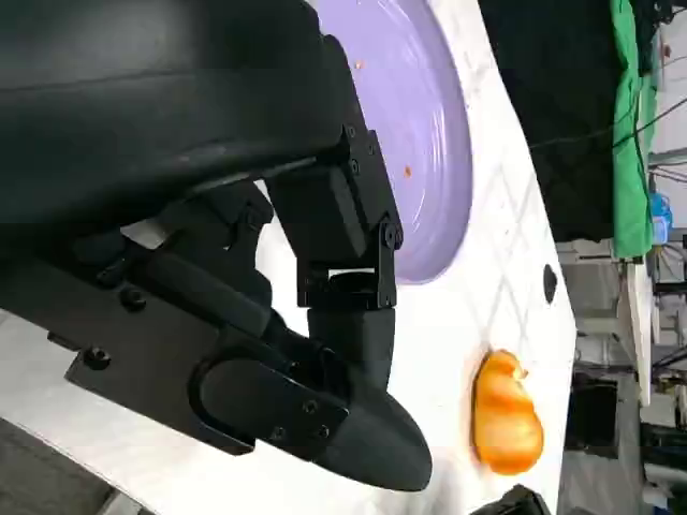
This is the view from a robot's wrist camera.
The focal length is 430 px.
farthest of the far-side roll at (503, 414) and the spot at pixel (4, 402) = The far-side roll at (503, 414).
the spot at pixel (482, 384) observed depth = 0.385 m.
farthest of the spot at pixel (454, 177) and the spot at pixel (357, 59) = The spot at pixel (454, 177).
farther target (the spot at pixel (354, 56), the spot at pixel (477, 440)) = The spot at pixel (477, 440).
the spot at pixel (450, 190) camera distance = 0.338 m.
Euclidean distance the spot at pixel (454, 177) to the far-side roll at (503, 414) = 0.209 m.
